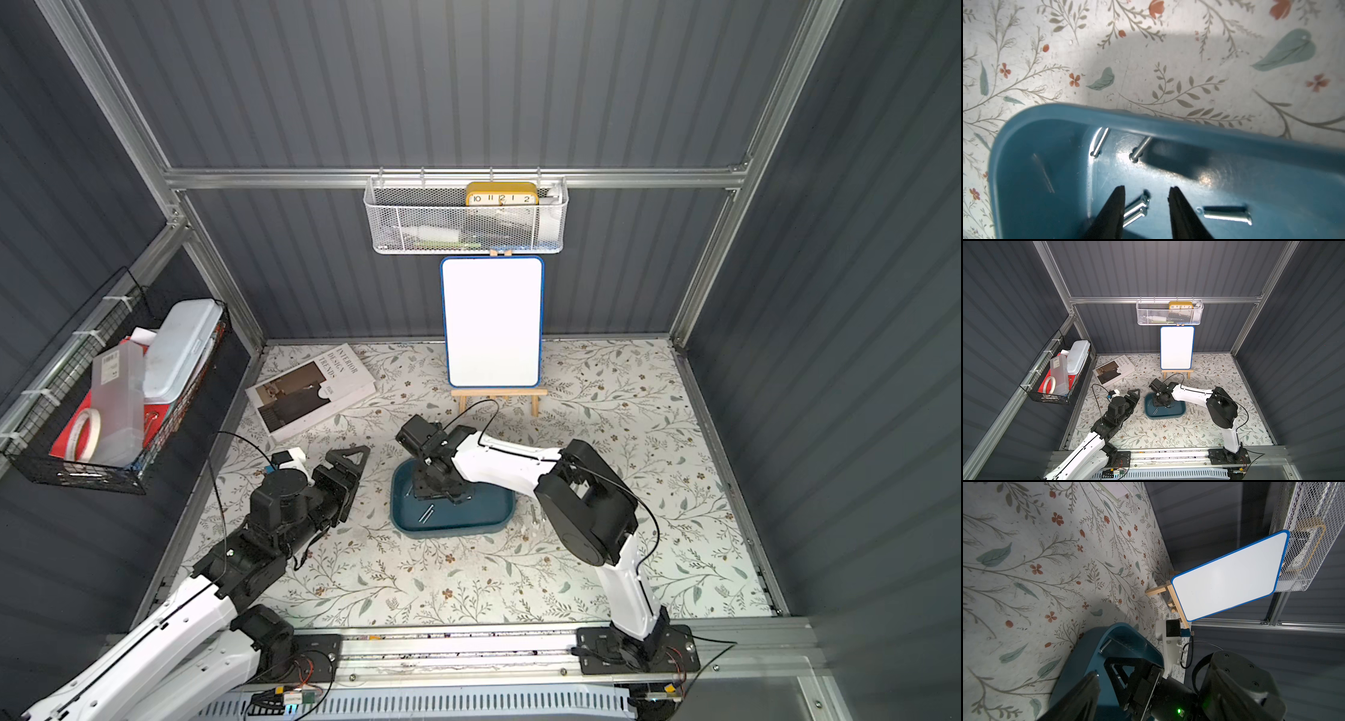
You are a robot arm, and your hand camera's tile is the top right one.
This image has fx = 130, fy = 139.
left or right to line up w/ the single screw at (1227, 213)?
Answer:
Hmm, right.
